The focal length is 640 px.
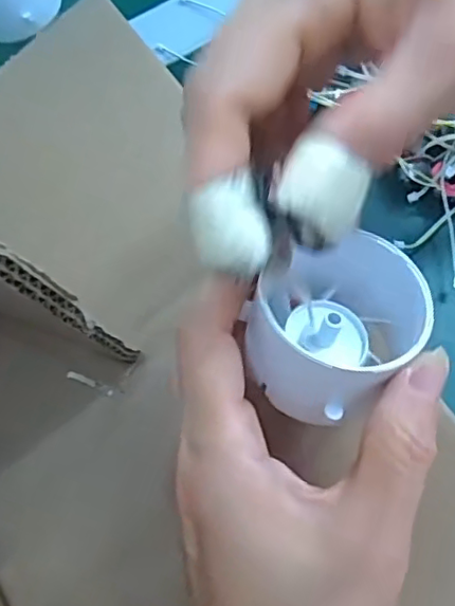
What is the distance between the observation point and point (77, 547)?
0.837 feet

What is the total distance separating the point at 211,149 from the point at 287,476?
3.39 inches

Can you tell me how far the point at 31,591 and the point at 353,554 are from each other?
155 millimetres

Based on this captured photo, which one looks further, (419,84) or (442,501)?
(442,501)

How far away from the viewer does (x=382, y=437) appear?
0.164 m

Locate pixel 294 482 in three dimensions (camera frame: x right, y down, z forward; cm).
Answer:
(1.7, 4.5, 16.7)

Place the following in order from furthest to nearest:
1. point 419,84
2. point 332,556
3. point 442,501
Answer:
point 442,501 → point 332,556 → point 419,84

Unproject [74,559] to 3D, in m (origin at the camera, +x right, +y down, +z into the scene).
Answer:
(-0.058, 0.097, 0.256)

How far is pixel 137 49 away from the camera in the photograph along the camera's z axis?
27.8cm

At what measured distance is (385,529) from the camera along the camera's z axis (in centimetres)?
16.0

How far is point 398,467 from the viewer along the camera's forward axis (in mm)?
162

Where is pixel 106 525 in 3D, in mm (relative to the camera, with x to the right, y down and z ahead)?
(-45, 83, 251)

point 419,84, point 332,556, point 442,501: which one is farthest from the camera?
point 442,501

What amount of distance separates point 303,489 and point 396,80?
0.102 m

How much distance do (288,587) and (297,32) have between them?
5.01 inches

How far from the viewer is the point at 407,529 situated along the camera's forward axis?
0.160 meters

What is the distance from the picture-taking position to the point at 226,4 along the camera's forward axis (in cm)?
35.7

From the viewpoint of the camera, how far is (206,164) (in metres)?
0.132

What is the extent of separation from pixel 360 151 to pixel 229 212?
0.103 feet

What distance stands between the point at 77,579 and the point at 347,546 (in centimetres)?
13.6

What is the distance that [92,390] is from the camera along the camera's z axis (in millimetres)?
261

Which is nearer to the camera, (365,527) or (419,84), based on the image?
(419,84)

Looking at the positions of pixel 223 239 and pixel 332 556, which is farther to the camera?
pixel 332 556
